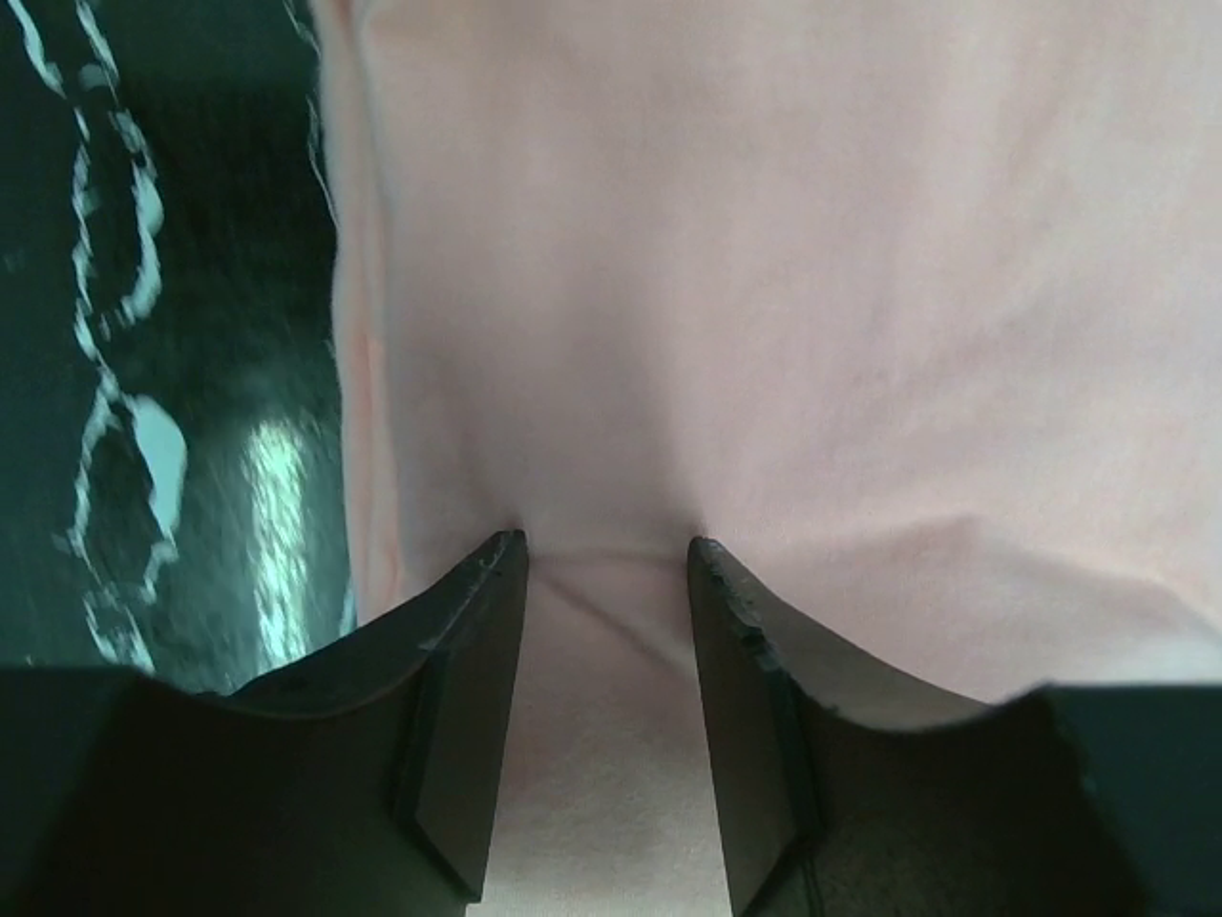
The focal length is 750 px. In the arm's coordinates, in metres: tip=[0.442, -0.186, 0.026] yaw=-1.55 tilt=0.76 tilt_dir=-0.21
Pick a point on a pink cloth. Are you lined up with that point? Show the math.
Pink cloth: at (804, 285)
Spot straight below the gripper: (600, 556)
Gap right in the image ≈ 0.039 m
Gap up in the image ≈ 0.055 m
Image right, in the arm's axes = (cos(yaw), sin(yaw)) = (cos(-1.55), sin(-1.55)) = (0.021, -1.000)
Image up, in the arm's axes = (-sin(yaw), cos(yaw)) = (1.000, 0.021)
Move = gap right * image right + gap up * image up = 0.039 * (0.021, -1.000) + 0.055 * (1.000, 0.021) = (0.056, -0.038) m
Goal = tip + move = (0.442, -0.186) + (0.056, -0.038) = (0.498, -0.224) m
Length of the move = sqrt(0.056^2 + (-0.038)^2) = 0.068 m
Lined up (within 0.02 m)? 0.068 >= 0.02, so no
